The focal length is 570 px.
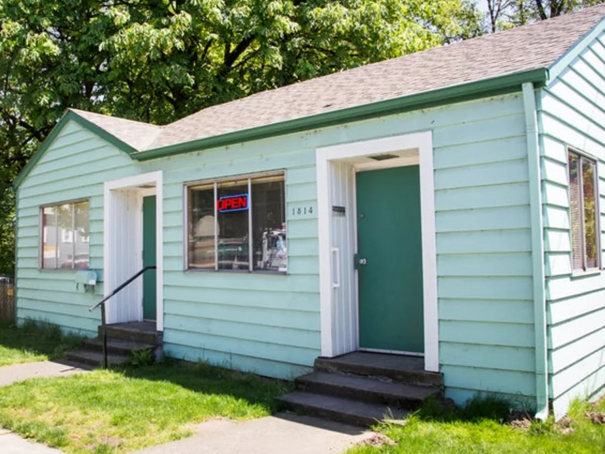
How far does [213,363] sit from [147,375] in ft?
2.95

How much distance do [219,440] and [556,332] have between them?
3.14m

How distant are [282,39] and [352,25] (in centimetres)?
198

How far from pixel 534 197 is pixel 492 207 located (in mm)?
368

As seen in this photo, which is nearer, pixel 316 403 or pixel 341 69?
pixel 316 403

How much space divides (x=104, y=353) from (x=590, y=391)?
6.05 meters

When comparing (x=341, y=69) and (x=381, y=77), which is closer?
(x=381, y=77)

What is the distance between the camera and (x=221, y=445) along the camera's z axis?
15.7 ft

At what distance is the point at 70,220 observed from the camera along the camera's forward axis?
10339mm

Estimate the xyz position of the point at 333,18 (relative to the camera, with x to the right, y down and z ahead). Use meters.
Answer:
(0.74, -5.27, 14.75)

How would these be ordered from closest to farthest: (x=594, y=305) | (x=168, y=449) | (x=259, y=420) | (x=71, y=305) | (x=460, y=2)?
(x=168, y=449) < (x=259, y=420) < (x=594, y=305) < (x=71, y=305) < (x=460, y=2)

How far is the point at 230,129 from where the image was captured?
25.8 ft

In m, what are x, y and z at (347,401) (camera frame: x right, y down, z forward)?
(0.44, 1.74, 5.79)

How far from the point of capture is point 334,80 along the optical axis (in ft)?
29.6

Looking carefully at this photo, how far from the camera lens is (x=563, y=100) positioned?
621cm

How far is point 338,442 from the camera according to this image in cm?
489

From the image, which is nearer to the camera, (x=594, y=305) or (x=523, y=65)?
(x=523, y=65)

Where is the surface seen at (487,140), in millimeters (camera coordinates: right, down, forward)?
(1687, -803, 5574)

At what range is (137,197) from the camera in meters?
9.57

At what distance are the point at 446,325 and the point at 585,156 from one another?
9.09 feet

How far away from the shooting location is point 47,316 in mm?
10710

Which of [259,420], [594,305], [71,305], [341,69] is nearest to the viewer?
[259,420]

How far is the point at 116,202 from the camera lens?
30.7ft
